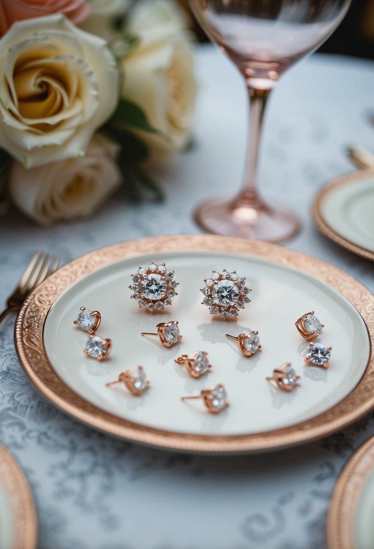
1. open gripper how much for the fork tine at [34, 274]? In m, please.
~0.003 meters.
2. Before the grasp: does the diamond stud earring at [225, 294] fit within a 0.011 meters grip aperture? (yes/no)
No.
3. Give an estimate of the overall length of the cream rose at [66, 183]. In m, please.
~0.066 meters.
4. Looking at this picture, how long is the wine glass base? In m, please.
~0.067 meters.
